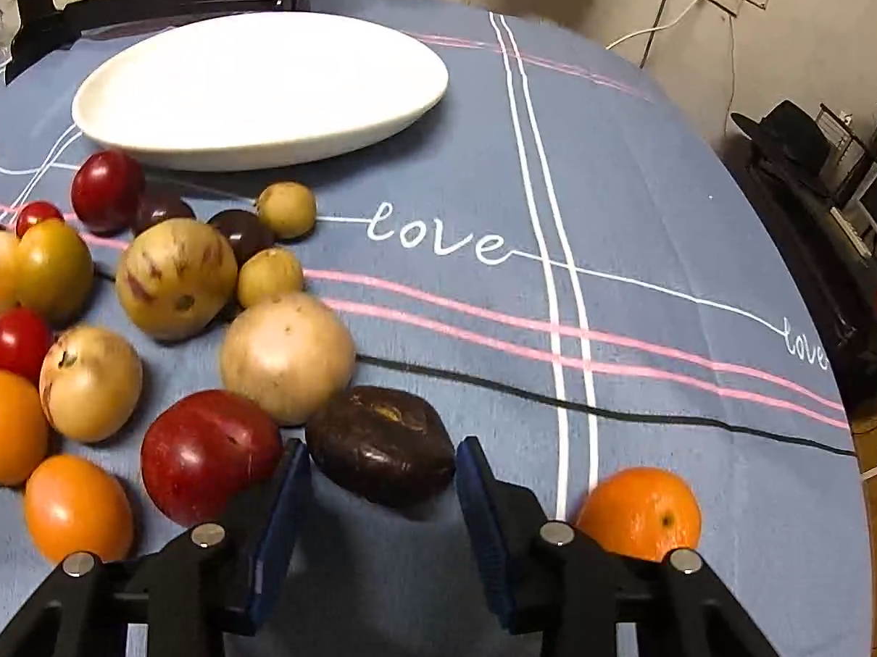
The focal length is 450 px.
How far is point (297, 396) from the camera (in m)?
0.132
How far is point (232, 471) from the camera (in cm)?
10.2
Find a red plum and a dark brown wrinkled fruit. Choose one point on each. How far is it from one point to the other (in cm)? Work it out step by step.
Red plum: pixel (208, 466), depth: about 10.0 cm
Dark brown wrinkled fruit: pixel (382, 445), depth: about 11.0 cm
Gap in the image plane: about 4.3 cm
Depth gap = 11.0 - 10.0 = 1.0 cm
Total distance = sqrt(gap in the image plane^2 + depth gap^2) = sqrt(4.3^2 + 1.0^2) = 4.4 cm
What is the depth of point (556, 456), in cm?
14.6
